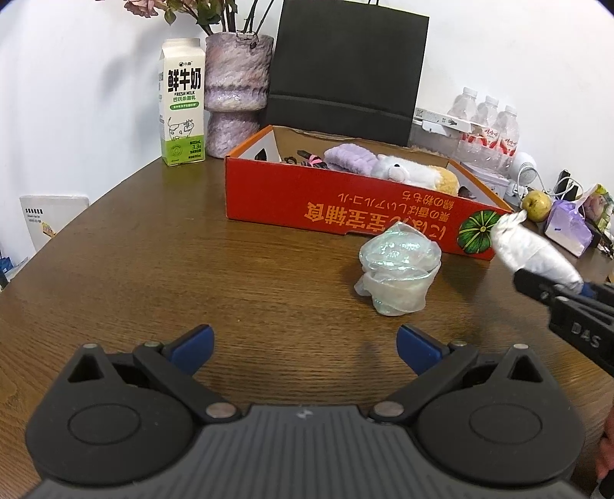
**Roughly how far is pixel 362,293 from pixel 306,194 in the actual scene (centimeters)? Digits only.**
11.7

**Estimate the extra distance from the camera to pixel 246,107 compared with pixel 335,308. Report lengths in centimeters. Digits only.**
22.4

**Range to pixel 306,194 (centimeters)? Digits only.**
28.1

**How far is pixel 487,152 from me, looking through this camera (centimeters)? Digits only.**
51.3

**What is the distance between the camera and pixel 443,369 (centimeters)? Digits only.**
7.6

